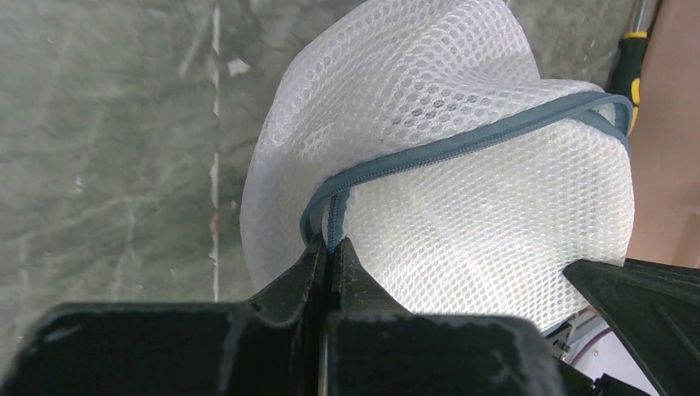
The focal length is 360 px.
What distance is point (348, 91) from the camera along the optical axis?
0.411 ft

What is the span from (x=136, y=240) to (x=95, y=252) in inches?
0.58

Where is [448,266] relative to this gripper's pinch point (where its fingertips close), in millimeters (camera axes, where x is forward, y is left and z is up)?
(21, -54, -14)

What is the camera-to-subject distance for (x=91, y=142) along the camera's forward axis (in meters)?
0.13

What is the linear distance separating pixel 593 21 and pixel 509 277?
10.30 inches

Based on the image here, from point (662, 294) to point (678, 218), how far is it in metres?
0.27

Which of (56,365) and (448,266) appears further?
(448,266)

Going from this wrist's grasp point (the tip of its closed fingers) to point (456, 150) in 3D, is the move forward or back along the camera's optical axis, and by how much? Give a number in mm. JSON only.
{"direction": "back", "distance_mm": 35}

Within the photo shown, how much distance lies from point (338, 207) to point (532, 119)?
2.82 inches

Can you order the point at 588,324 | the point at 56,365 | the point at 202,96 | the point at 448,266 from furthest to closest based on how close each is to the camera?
the point at 588,324 → the point at 448,266 → the point at 202,96 → the point at 56,365

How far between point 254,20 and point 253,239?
0.301ft

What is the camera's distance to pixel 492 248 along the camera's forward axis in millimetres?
171

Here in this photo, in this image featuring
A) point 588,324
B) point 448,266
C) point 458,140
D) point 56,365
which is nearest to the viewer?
point 56,365

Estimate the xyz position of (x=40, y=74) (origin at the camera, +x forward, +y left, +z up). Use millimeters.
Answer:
(114, 100, 41)

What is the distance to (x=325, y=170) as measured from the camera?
127 millimetres

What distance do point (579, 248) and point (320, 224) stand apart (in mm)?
128

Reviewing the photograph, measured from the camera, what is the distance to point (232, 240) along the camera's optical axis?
0.17m

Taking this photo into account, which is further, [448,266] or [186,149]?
[448,266]

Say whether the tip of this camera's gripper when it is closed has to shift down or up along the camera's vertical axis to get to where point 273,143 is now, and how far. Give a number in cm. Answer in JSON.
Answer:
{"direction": "up", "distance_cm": 3.9}

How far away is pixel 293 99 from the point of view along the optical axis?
0.441 ft

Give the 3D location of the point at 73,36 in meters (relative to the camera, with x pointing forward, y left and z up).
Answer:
(0.116, 0.091, 0.054)

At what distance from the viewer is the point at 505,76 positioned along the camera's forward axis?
0.13m

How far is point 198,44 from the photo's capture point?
0.451 ft

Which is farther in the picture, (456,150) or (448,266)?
(448,266)

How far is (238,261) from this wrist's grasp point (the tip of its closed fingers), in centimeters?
5.6

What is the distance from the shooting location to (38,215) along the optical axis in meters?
0.12

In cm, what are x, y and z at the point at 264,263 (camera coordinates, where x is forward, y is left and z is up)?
(15.5, 3.7, -2.8)
